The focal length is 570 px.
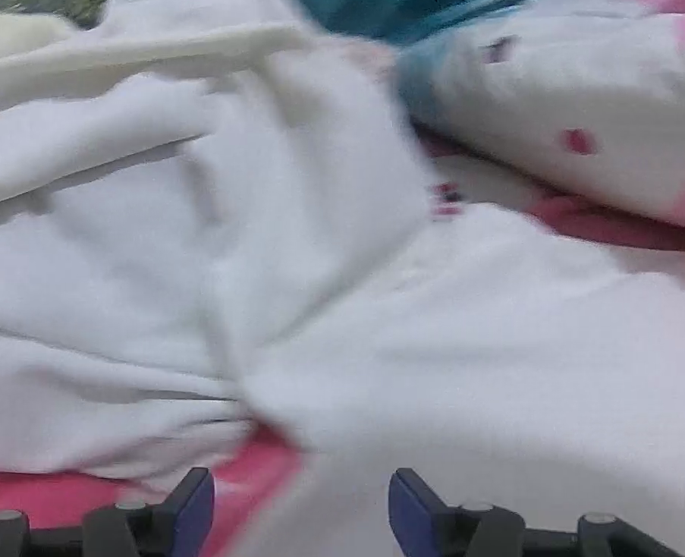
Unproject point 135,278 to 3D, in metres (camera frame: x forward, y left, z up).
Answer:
(0.246, 0.093, 0.001)

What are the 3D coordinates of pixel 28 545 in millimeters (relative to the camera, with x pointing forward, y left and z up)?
(79, 53, -44)

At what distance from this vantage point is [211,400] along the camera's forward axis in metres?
0.243

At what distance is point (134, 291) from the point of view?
0.244 metres

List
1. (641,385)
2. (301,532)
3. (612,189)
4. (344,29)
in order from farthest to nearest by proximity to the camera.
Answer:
(344,29) → (612,189) → (641,385) → (301,532)

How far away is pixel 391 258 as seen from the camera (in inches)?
11.84

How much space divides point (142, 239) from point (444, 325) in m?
0.152

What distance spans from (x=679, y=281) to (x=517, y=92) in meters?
0.154

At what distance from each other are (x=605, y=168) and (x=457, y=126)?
0.113 metres

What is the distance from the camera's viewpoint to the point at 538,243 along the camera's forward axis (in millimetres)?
327

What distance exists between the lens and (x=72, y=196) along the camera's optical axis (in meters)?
0.241

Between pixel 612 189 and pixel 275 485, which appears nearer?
pixel 275 485

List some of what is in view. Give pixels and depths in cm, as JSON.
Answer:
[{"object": "white garment", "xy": [114, 254], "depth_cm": 24.3}, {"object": "patterned quilt", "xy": [675, 57], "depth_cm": 27.1}, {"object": "flatter white panel", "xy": [561, 345], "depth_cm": 27.9}]

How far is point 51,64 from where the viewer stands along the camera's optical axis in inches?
9.47

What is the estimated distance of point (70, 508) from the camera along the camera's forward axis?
208mm

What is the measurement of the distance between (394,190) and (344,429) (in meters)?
0.127

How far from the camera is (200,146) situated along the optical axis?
25.7cm

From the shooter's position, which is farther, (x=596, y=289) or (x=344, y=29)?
(x=344, y=29)
